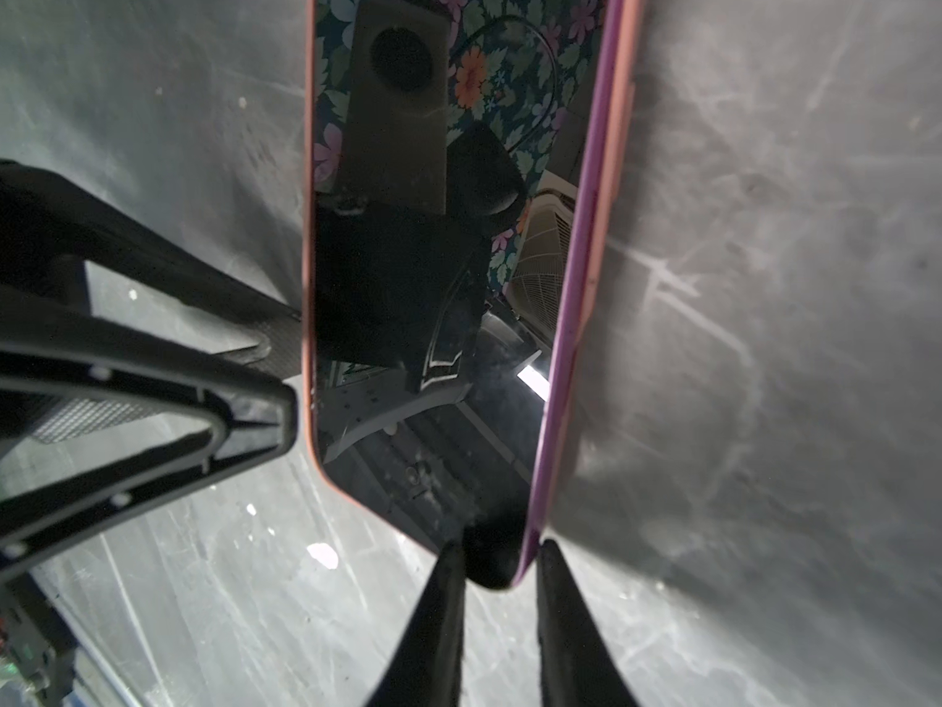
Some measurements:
In the camera picture, the jaws need to travel toward the phone at (x=467, y=113) by going up.
The depth of the phone at (x=467, y=113) is 9.1 centimeters.
With respect to the gripper tips, the lateral displacement of the phone at (x=467, y=113) is 0.5 centimeters left.
